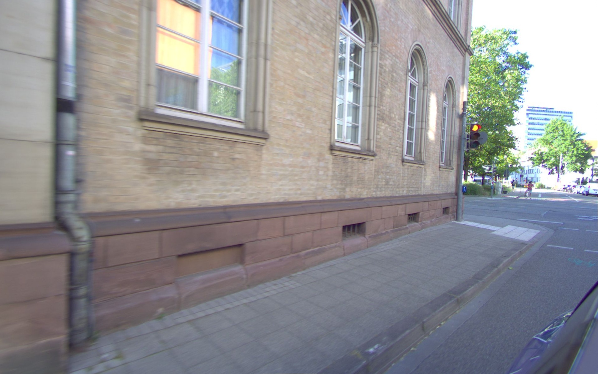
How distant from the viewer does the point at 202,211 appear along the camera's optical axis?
3.23 meters

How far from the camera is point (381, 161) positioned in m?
6.42

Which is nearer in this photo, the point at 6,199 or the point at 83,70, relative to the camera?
the point at 6,199

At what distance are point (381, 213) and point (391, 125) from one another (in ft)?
6.14

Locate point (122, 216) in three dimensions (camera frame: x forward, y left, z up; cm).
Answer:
(264, 147, -27)

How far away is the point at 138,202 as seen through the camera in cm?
275

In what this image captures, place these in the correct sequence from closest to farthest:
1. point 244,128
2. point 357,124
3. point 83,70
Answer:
point 83,70 < point 244,128 < point 357,124

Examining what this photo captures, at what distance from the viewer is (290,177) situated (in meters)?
4.27

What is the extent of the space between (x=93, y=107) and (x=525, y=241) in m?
8.82

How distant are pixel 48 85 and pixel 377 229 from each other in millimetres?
5508

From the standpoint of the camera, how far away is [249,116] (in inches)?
151

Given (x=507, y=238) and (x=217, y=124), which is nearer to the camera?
(x=217, y=124)

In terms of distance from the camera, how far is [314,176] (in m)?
4.68

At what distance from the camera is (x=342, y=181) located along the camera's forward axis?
5.32m

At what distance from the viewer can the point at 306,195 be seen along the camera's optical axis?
458 centimetres

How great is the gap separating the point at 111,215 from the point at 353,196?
13.1 ft

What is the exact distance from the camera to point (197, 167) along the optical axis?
3.17 metres

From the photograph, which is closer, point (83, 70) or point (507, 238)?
point (83, 70)

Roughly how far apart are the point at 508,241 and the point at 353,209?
442 centimetres

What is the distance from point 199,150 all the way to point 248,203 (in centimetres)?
86

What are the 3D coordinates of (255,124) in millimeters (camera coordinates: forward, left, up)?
(3817, 487, 705)

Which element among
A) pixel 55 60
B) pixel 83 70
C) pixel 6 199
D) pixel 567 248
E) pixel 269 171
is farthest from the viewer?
pixel 567 248

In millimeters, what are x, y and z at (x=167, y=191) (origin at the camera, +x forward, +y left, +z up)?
(2958, 1219, -71)
